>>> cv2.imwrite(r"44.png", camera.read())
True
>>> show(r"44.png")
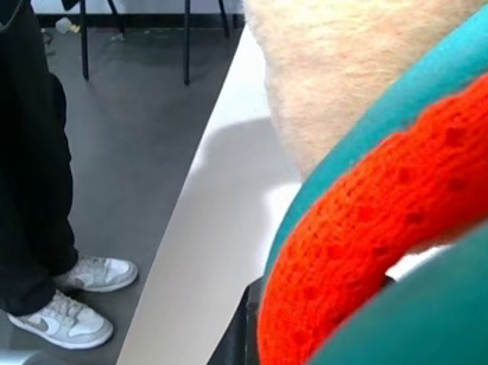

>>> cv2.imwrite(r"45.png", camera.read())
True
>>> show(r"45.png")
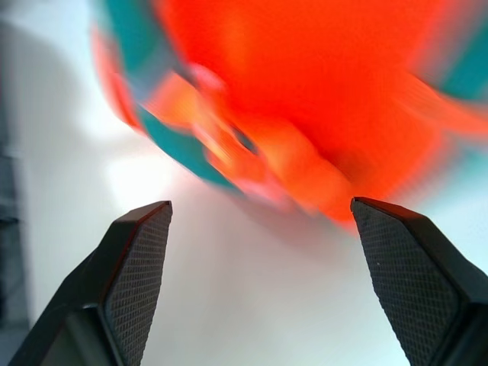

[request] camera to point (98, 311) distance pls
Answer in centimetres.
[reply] 5.6 centimetres
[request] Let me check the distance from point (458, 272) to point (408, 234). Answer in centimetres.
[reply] 1.3 centimetres
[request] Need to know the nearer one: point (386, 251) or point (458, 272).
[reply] point (458, 272)
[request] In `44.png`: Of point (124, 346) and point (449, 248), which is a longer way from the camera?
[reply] point (124, 346)
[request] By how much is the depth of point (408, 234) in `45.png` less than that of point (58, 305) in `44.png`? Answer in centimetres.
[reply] 98.5 centimetres
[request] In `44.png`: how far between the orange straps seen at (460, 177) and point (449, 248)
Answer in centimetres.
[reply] 0.9 centimetres
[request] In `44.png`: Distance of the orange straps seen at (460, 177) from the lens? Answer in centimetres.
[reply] 5.8 centimetres
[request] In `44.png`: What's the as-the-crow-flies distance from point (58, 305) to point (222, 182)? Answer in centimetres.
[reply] 76.8 centimetres
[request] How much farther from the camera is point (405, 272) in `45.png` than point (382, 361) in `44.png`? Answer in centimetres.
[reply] 2.1 centimetres
